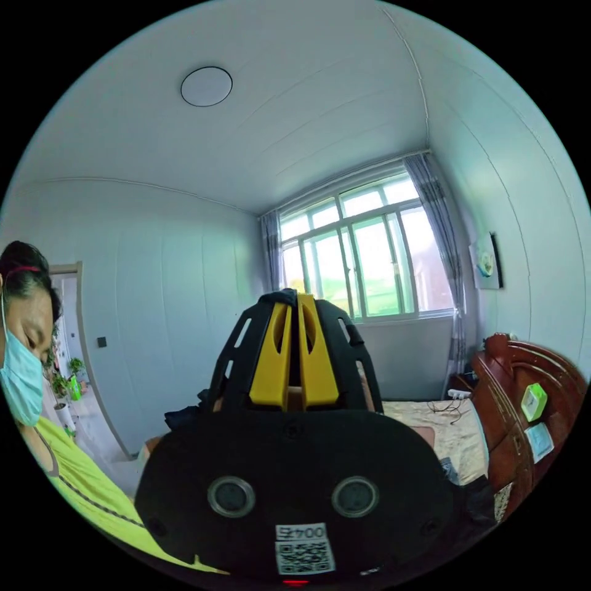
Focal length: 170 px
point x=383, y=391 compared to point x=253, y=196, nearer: point x=383, y=391
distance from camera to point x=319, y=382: 6 centimeters
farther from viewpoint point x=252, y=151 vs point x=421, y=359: point x=421, y=359
